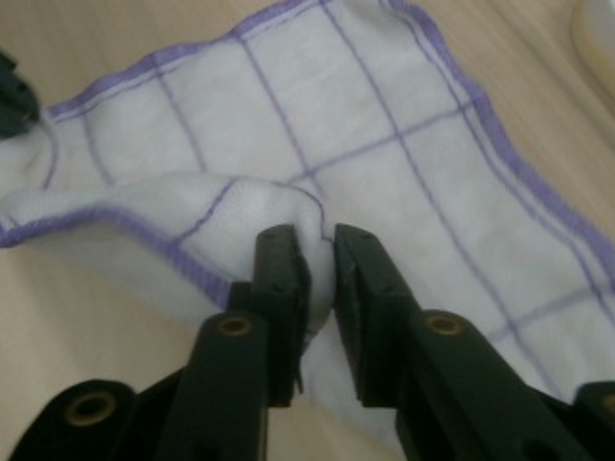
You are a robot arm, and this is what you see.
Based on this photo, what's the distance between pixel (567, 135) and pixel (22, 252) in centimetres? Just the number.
25.0
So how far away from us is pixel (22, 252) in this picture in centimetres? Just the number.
17.9
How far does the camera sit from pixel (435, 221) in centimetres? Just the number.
18.3
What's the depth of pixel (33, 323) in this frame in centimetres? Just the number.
17.1
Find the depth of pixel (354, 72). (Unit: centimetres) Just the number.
20.1
